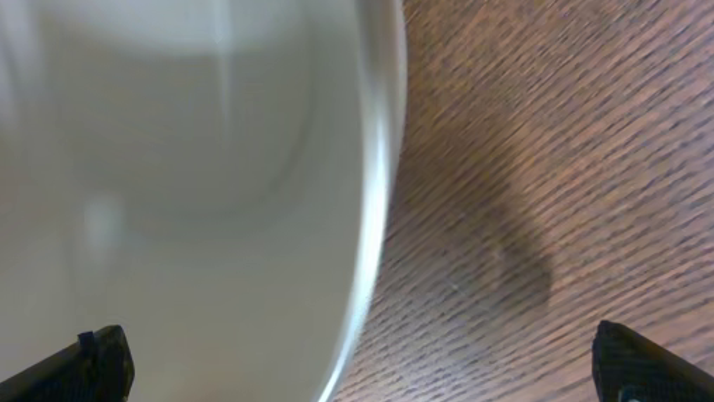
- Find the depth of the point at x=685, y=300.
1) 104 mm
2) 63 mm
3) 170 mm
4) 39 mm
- 1
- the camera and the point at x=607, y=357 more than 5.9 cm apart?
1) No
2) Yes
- 2
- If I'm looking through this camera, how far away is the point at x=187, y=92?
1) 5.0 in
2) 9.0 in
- 1
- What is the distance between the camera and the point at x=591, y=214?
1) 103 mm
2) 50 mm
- 1
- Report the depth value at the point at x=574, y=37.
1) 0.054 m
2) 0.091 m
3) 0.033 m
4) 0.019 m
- 2
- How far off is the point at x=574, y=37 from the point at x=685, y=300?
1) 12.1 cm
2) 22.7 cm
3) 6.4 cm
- 3
